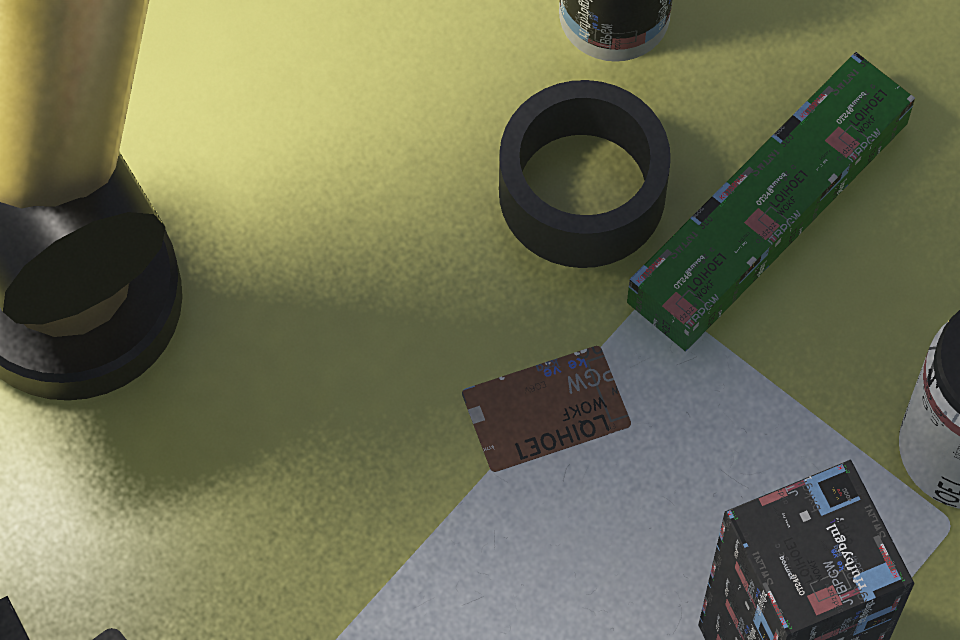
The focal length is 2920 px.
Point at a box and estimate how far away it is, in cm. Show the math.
Position in the image: (769, 201)
Edges: (650, 322), (888, 78)
Size in the image = √((888 - 650)² + (322 - 78)²) = 341 px
True size ≈ 20.6 cm
Distance from the camera = focal length · true size / size in the image = 2920 · 20.6 / 341 = 176.4 cm
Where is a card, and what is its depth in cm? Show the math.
Position in the image: (546, 408)
Edges: (476, 431), (616, 385)
Size in the image = √((616 - 476)² + (431 - 385)²) = 147 px
True size ≈ 8.5 cm
Distance from the camera = focal length · true size / size in the image = 2920 · 8.5 / 147 = 168.8 cm
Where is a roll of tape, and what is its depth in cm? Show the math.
Position in the image: (589, 118)
Edges: (585, 80), (585, 267)
Size in the image = 267 - 80 = 187 px
True size ≈ 11.0 cm
Distance from the camera = focal length · true size / size in the image = 2920 · 11.0 / 187 = 171.8 cm
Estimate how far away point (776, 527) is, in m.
1.452
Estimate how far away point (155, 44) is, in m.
1.777
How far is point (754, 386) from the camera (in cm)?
168.8
